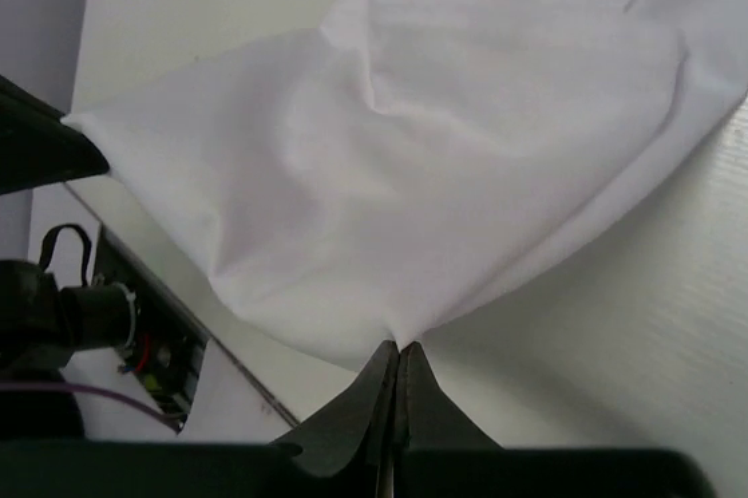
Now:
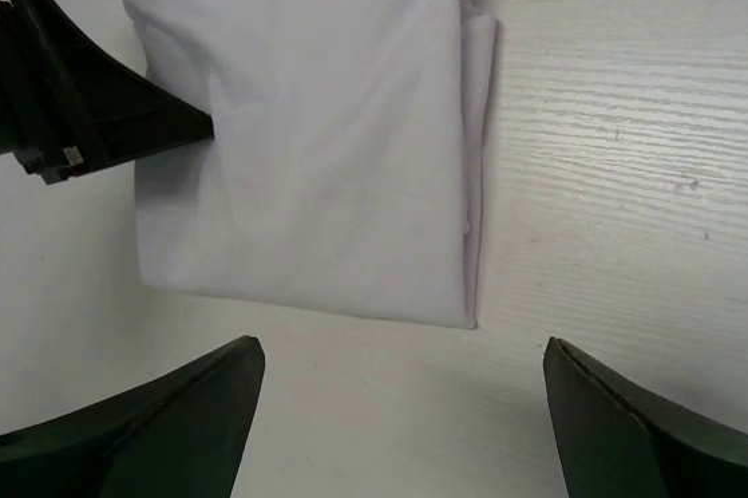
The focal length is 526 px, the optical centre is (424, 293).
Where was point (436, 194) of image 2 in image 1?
[712, 27]
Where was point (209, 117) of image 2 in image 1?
moved
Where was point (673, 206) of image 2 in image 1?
out of view
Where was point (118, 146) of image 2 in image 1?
moved
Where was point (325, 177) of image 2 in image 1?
out of view
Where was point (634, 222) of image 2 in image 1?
out of view
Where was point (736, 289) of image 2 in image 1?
out of view
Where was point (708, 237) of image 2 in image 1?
out of view
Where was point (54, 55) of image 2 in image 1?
moved
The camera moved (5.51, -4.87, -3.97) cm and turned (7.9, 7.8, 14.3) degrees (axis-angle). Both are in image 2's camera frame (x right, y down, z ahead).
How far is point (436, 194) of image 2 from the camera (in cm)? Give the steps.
Match in image 1: (712, 27)
Lens distortion: small
With the camera's turn undone = (712, 27) rotated by (-7.9, -7.8, -14.3) degrees = (555, 77)
Parallax in x = 555 - 436 = 119 px
Pixels from centre = 555 - 424 = 131 px
Depth = (focal length * move right - pixels from centre * move ahead) / parallax = (526 * 5.51 - 131 * (-3.97)) / 119 = (2898.26 - (-520.07)) / 119 = 3418.33 / 119 = 28.7 cm
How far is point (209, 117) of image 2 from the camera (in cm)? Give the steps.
Match in image 1: it moved, so can't triangulate
Depth by eye: about 33.2 cm
